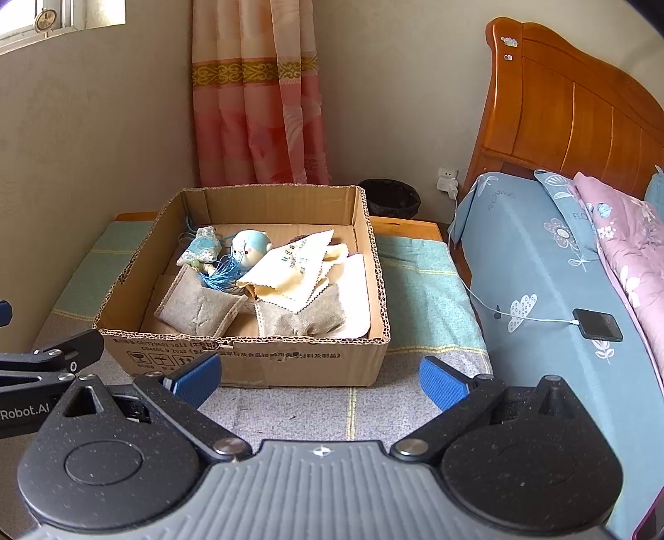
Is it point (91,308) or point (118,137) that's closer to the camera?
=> Point (91,308).
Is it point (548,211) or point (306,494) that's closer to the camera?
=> Point (306,494).
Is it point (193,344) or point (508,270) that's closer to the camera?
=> Point (193,344).
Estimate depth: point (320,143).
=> 89.8 centimetres.
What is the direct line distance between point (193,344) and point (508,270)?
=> 79.1 centimetres.
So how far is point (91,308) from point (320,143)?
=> 80.2 centimetres.
